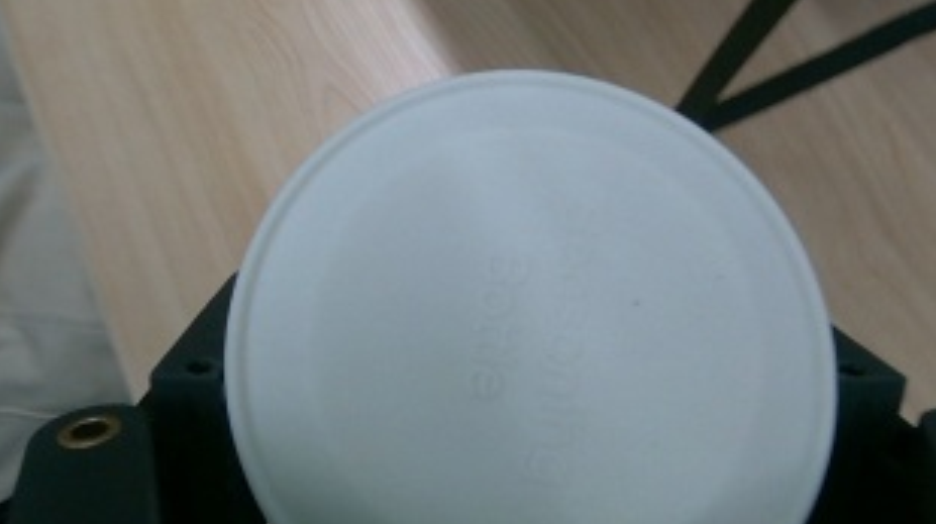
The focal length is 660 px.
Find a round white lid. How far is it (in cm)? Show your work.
Position in the image: (531, 349)
Edge pixels: (228, 345), (831, 345)
Size in pixels = 831 - 228 = 603 px
True size ≈ 6.9 cm
Distance from the camera = focal length · true size / size in pixels = 660 · 6.9 / 603 = 7.6 cm
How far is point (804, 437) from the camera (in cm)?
7.1
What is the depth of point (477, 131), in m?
0.08
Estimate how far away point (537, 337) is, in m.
0.07
